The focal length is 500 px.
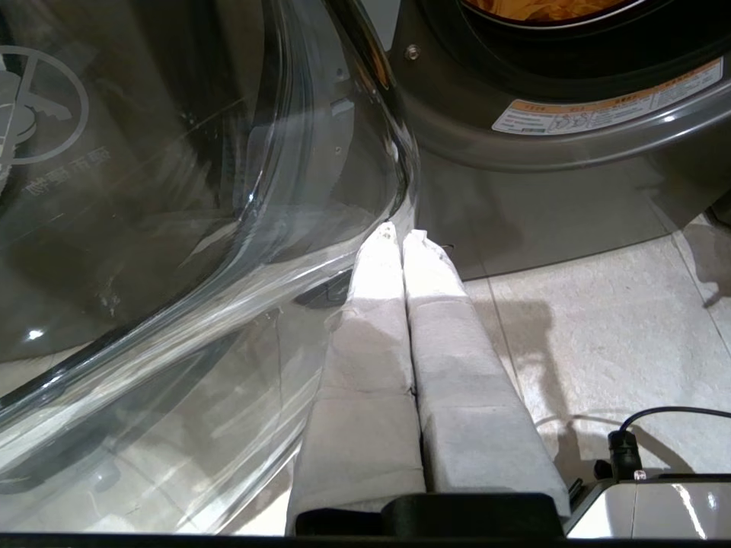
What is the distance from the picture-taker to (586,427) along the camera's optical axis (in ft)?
2.400

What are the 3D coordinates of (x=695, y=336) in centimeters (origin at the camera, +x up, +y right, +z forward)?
(-10.1, 52.8, 79.3)

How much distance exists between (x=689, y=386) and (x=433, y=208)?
0.514 meters

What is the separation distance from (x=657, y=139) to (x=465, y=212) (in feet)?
0.749

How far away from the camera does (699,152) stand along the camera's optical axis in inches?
24.05

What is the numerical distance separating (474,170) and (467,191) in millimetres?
40

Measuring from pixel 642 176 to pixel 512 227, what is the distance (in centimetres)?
16.8

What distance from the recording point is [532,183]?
0.585 metres

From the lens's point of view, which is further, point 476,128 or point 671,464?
point 671,464

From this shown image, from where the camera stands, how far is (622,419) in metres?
0.736

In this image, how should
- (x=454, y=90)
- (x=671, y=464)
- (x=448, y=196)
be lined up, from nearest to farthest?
(x=454, y=90), (x=448, y=196), (x=671, y=464)

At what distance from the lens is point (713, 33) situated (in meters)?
0.499

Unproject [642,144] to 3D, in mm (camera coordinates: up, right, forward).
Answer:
(148, 316, 569)

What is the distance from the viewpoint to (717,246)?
861mm

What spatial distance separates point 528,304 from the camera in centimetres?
81.2

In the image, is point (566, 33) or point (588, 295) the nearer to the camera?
point (566, 33)

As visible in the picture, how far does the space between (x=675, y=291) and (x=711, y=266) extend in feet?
0.285

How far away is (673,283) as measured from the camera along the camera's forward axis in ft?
2.726

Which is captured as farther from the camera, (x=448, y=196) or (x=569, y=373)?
(x=569, y=373)

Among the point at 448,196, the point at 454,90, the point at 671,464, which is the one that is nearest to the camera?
the point at 454,90

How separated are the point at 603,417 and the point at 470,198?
0.411 meters

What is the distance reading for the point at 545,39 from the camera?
0.538m

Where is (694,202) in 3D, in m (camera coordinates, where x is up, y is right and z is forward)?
(0.109, 0.495, 0.750)
